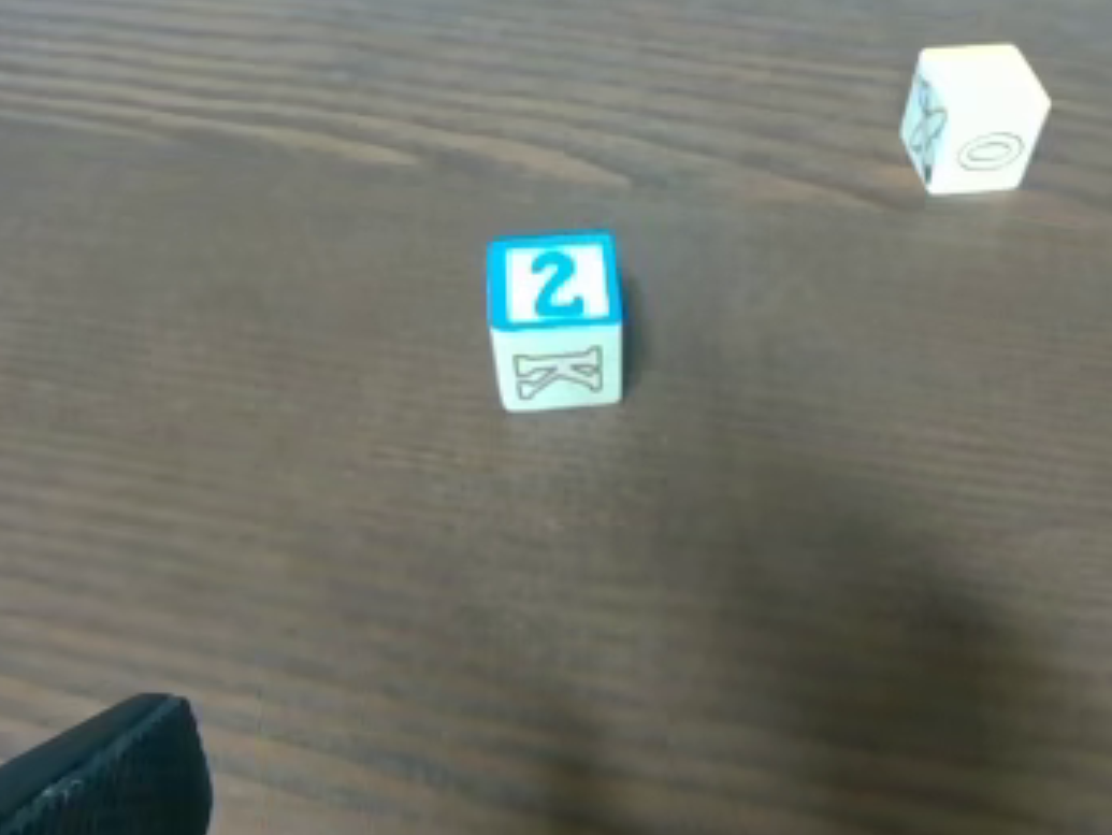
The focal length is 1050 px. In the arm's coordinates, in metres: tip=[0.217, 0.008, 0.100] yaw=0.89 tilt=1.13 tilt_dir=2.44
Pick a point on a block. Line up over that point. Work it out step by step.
Block: pixel (978, 108)
Going straight down, the gripper lands: below the picture
Offset right in the picture ≈ 0.088 m
Offset up in the picture ≈ 0.209 m
Picture right, in the arm's axes = (cos(yaw), sin(yaw)) = (cos(0.89), sin(0.89)) = (0.629, 0.777)
Picture up, in the arm's axes = (-sin(yaw), cos(yaw)) = (-0.777, 0.629)
Move = offset right × picture right + offset up × picture up = 0.088 × (0.629, 0.777) + 0.209 × (-0.777, 0.629) = (-0.107, 0.200) m
New position = tip + move = (0.217, 0.008) + (-0.107, 0.200) = (0.110, 0.208) m
Distance to move = √((-0.107)² + 0.200²) = 0.227 m
Already lined up (within 0.02 m)? 0.227 ≥ 0.02, so no
